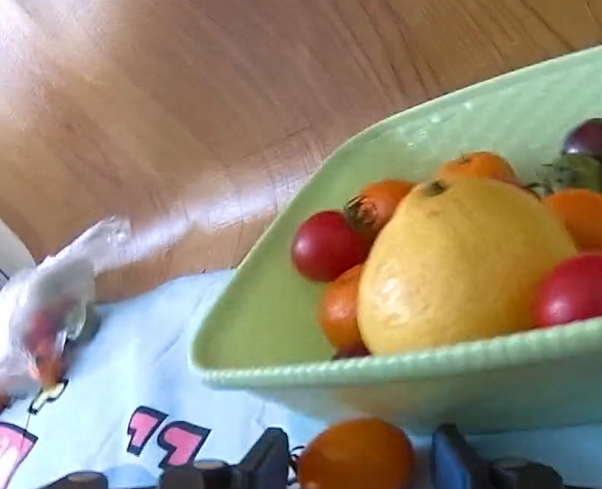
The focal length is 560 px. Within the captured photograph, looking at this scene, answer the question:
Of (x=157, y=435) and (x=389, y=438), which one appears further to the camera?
(x=157, y=435)

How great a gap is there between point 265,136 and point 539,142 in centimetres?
18.1

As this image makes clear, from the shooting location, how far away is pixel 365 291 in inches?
6.29

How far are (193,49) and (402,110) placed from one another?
13.0 centimetres

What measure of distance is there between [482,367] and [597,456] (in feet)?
0.16

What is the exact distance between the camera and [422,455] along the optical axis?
0.516 ft

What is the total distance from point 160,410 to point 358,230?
0.15 m

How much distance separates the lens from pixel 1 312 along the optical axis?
0.45m

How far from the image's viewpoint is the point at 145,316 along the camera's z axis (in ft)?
1.33

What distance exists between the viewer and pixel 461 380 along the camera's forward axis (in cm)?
12.4

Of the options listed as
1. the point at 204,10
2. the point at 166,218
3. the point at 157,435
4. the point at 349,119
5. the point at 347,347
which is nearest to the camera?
the point at 347,347

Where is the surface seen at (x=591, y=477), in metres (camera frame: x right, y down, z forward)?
(0.072, 0.057, 0.119)

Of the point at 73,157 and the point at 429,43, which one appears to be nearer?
the point at 429,43

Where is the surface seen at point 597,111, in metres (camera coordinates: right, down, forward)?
(0.125, -0.060, 0.215)

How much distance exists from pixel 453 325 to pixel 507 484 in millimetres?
48

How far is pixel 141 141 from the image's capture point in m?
0.41

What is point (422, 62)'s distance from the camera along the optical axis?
0.905 feet

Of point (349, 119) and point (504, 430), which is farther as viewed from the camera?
point (349, 119)

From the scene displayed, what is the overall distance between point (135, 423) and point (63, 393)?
15.1 centimetres

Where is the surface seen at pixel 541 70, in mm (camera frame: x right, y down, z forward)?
(104, -80, 226)

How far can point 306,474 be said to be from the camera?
13.8cm

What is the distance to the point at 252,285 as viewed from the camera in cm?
21.8

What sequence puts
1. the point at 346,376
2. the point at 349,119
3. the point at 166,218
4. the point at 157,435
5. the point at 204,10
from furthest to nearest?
the point at 166,218
the point at 349,119
the point at 204,10
the point at 157,435
the point at 346,376
